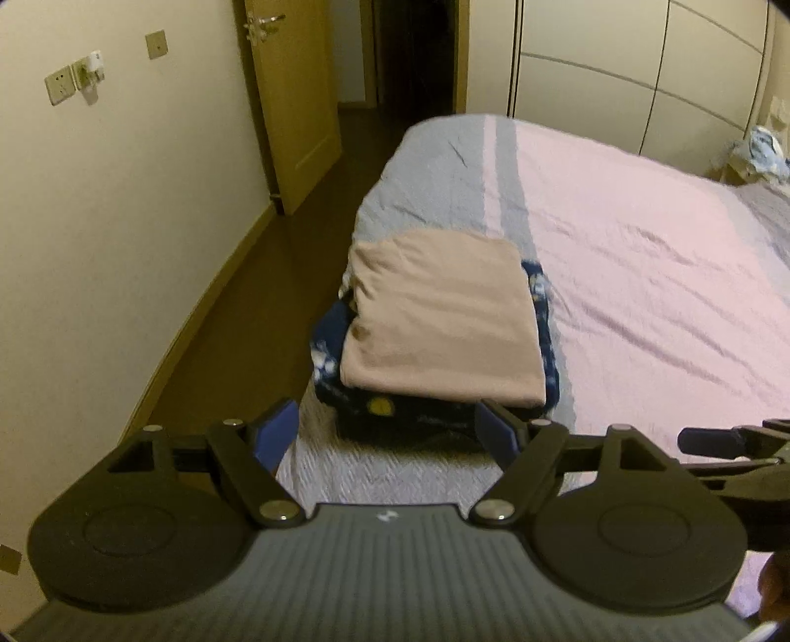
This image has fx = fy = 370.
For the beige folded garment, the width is 0.19 m.
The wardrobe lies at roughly 1.38 m from the camera.
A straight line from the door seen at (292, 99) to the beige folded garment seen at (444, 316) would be 1.42 m long.
